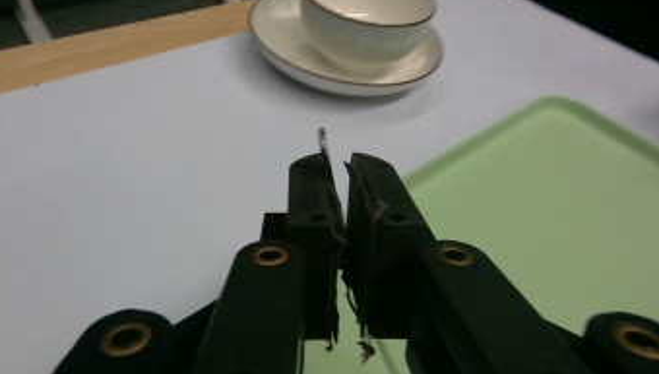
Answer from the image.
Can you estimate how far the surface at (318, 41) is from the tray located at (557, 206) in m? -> 0.223 meters
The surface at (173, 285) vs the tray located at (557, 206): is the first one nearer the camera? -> yes
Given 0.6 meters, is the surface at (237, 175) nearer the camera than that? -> yes
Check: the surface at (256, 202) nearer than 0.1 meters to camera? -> no
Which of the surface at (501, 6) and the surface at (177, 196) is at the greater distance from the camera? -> the surface at (501, 6)
